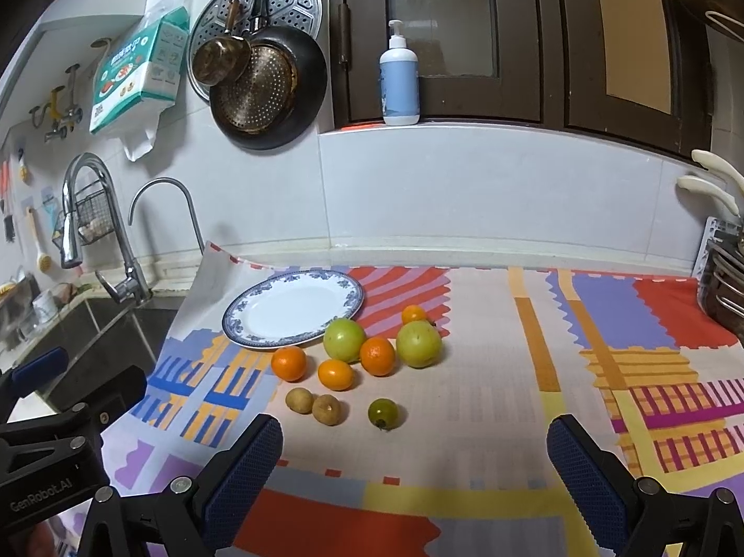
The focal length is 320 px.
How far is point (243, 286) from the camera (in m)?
0.542
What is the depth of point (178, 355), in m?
0.372
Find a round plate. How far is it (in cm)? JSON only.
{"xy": [292, 308], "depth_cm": 46.1}
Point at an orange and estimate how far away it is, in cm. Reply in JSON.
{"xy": [376, 353], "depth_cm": 32.7}
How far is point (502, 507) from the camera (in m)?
0.212
